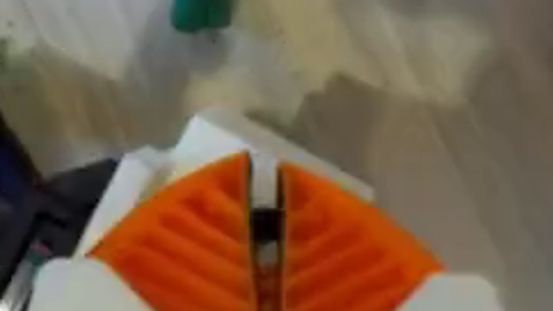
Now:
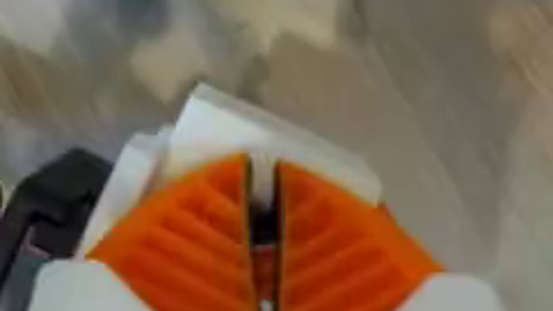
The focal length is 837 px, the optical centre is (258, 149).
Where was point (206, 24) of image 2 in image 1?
[265, 68]
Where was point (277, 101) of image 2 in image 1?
[324, 146]
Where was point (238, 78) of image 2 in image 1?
[291, 121]
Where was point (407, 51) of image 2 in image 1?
[459, 112]
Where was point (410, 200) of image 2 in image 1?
[450, 260]
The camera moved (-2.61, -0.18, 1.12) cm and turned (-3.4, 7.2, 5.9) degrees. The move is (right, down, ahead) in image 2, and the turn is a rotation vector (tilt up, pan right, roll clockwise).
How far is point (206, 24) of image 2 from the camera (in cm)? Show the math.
Match in image 1: (265, 68)
Lens distortion: small
With the camera's turn undone = (265, 68) rotated by (3.4, -7.2, -5.9) degrees = (148, 22)
Parallax in x = 148 - 206 = -58 px
Pixels from centre = 148 - 258 = -110 px
Depth = (focal length × move right - pixels from centre × move ahead) / parallax = (837 × (-2.61) - (-110) × 1.12) / (-58) = (-2184.57 - (-123.2)) / (-58) = -2061.37 / (-58) = 35.5 cm
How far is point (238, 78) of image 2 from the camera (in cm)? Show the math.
Match in image 1: (291, 121)
Lens distortion: small
With the camera's turn undone = (291, 121) rotated by (3.4, -7.2, -5.9) degrees = (180, 73)
Parallax in x = 180 - 238 = -58 px
Pixels from centre = 180 - 258 = -78 px
Depth = (focal length × move right - pixels from centre × move ahead) / parallax = (837 × (-2.61) - (-78) × 1.12) / (-58) = (-2184.57 - (-87.36)) / (-58) = -2097.21 / (-58) = 36.2 cm
